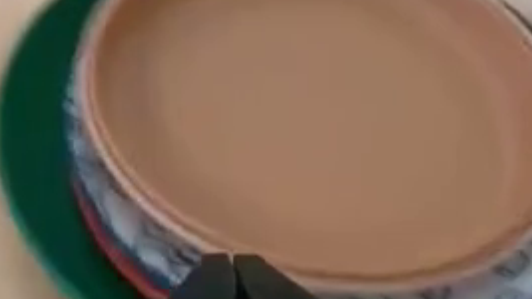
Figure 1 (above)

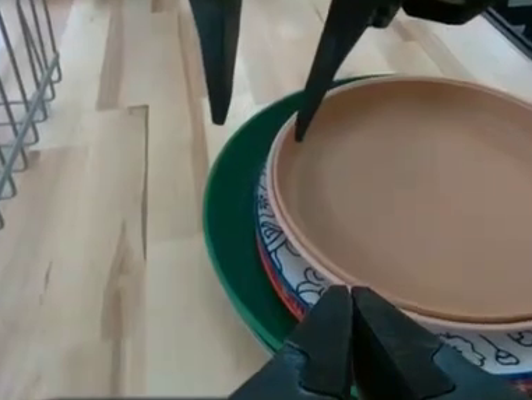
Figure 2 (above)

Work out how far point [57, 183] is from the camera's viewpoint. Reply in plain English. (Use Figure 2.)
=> The camera is 0.33 m from point [57, 183].
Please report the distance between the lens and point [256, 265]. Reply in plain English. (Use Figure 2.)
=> Roughly 0.23 m from the viewpoint.
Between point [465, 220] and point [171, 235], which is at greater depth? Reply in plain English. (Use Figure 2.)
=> Point [171, 235], it's more distant.
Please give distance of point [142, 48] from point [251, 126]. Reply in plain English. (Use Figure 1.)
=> About 0.06 m, straight-line.
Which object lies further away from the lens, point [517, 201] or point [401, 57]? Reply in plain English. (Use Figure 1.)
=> Point [401, 57] is deeper.
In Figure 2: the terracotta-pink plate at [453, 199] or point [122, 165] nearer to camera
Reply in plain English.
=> The terracotta-pink plate at [453, 199], by the look of it.
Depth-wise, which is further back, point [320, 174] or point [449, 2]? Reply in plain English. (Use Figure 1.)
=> Point [449, 2] is farther.
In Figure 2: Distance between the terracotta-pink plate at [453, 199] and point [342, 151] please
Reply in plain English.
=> About 0.07 m.
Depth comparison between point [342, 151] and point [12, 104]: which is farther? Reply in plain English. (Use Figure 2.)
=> Point [12, 104] is deeper.
